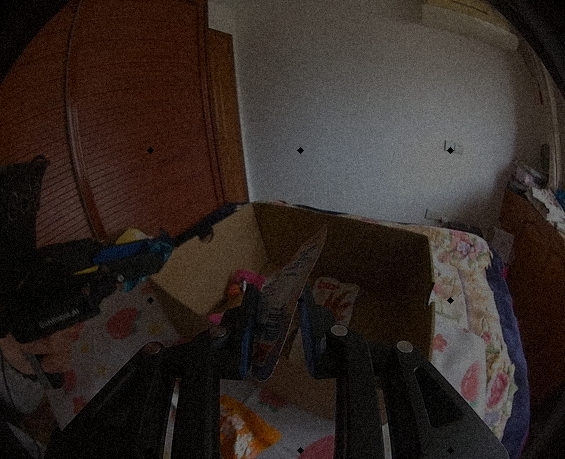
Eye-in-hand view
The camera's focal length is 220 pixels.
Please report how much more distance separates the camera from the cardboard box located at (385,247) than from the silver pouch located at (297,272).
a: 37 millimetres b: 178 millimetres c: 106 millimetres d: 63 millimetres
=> b
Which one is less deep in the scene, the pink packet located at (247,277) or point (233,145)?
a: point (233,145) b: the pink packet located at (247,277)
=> b
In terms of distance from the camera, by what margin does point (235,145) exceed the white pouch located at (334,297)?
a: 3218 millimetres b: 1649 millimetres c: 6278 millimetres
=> b
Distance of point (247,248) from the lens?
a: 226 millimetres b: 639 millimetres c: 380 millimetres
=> c
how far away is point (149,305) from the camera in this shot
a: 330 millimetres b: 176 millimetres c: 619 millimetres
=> a
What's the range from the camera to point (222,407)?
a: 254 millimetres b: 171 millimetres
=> b
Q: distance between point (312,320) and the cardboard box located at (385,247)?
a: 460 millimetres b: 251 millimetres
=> b
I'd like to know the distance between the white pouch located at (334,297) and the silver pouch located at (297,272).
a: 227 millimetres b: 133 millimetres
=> a
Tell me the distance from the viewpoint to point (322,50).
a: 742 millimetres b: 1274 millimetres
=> b
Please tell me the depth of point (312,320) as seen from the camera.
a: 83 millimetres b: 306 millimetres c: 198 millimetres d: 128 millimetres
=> a
